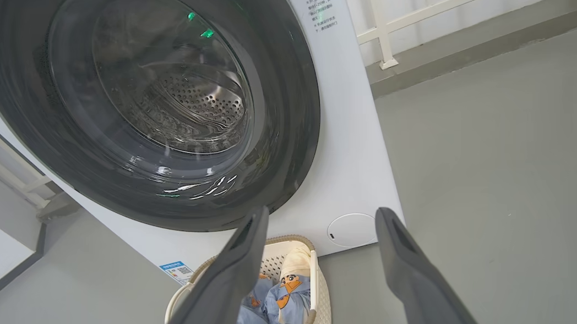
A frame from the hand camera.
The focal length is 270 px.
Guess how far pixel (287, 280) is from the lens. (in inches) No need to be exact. 19 in
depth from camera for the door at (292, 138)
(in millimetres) 382 mm
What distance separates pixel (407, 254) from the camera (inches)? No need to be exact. 3 in
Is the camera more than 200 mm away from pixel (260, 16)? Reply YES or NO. YES
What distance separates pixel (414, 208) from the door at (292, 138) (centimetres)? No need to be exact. 39 cm
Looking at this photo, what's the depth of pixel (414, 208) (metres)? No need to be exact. 0.60 m
